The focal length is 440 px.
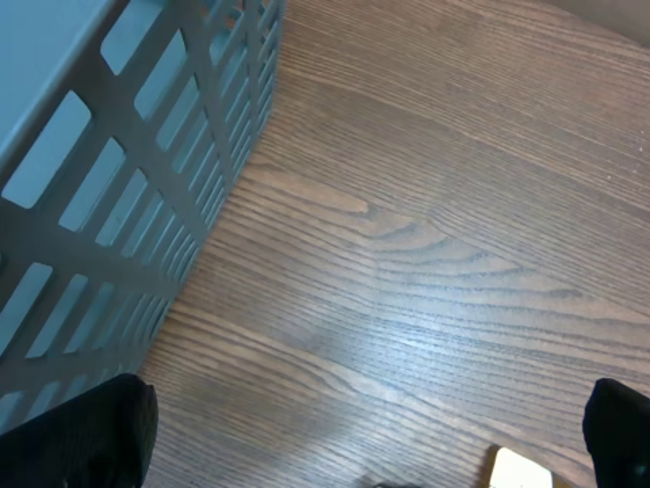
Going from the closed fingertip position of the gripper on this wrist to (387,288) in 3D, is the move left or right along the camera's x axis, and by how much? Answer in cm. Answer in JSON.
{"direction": "right", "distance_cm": 4.1}

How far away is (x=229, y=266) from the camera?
32.8cm

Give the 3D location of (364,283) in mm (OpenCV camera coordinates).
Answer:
(31, 30, 331)

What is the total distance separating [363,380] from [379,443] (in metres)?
0.04

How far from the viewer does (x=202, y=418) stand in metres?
0.30

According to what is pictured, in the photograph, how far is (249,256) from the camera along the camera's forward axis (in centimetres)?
33.1

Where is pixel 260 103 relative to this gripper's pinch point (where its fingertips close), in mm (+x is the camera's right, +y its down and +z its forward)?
(-46, -120, 178)

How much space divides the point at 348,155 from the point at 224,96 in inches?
6.43

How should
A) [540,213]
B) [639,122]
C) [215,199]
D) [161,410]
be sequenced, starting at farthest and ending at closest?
[639,122], [540,213], [161,410], [215,199]

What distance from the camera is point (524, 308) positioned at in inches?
13.16

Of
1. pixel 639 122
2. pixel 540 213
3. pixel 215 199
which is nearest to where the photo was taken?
pixel 215 199

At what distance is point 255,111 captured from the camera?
10.74 inches

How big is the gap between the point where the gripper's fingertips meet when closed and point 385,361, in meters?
0.23

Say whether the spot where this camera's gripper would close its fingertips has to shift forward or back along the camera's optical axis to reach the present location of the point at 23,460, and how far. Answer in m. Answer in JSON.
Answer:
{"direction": "back", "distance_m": 0.030}

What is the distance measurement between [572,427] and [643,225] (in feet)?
0.60

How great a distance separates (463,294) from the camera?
33.4 centimetres

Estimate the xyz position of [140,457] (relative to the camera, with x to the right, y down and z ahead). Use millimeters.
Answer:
(-38, 44, 94)

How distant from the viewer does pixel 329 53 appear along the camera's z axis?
0.37 m

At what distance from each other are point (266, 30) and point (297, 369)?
0.712ft

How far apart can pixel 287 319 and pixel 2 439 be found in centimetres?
25.7

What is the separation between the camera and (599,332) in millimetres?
333

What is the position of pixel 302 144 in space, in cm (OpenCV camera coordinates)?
(-1.7, -7.9, 35.3)

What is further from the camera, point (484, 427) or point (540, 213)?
point (540, 213)

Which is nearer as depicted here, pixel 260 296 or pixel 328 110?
pixel 260 296

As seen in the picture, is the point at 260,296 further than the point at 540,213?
No

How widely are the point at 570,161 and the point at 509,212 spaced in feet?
0.25

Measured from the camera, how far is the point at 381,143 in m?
0.36
